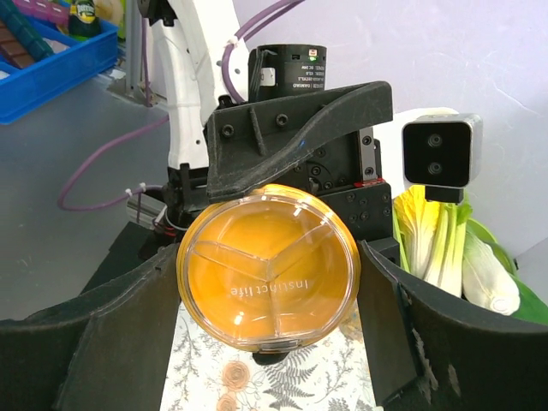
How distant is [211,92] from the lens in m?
0.34

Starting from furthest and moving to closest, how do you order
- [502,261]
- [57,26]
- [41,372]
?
[57,26] → [502,261] → [41,372]

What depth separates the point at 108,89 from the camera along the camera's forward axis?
756 millimetres

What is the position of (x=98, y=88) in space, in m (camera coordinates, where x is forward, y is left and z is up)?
(0.746, 0.393, 0.270)

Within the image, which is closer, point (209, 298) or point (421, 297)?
point (421, 297)

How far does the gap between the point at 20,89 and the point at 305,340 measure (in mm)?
706

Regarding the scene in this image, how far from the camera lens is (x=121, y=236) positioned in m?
0.54

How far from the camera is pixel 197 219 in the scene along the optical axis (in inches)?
5.00

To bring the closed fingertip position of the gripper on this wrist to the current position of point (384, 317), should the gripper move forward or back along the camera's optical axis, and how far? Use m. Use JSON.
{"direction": "back", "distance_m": 0.043}

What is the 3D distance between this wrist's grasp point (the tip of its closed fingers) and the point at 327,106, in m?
0.08

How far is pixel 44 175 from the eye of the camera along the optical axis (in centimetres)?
56.5

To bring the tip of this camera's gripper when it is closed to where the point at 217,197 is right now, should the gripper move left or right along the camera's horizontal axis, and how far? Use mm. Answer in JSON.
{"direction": "left", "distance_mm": 19}

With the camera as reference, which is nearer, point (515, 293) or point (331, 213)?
point (331, 213)

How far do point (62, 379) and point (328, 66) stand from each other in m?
0.67

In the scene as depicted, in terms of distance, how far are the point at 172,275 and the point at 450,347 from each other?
0.307ft

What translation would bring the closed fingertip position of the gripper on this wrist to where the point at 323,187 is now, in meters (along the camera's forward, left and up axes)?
(0.071, -0.033, 0.034)

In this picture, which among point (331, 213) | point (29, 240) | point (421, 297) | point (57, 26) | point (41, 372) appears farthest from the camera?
point (57, 26)

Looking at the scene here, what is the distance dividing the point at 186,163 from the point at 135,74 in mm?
401

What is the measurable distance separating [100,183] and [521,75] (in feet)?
2.50

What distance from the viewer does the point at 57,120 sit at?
650 millimetres

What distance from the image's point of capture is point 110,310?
78mm

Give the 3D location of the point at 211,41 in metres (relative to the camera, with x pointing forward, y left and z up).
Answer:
(0.341, 0.064, 0.171)

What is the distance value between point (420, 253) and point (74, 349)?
630mm

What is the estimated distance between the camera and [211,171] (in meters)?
0.14

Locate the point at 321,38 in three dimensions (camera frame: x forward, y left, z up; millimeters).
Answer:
(611, -86, 313)

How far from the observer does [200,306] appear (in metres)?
0.13

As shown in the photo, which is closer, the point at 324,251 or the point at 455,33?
the point at 324,251
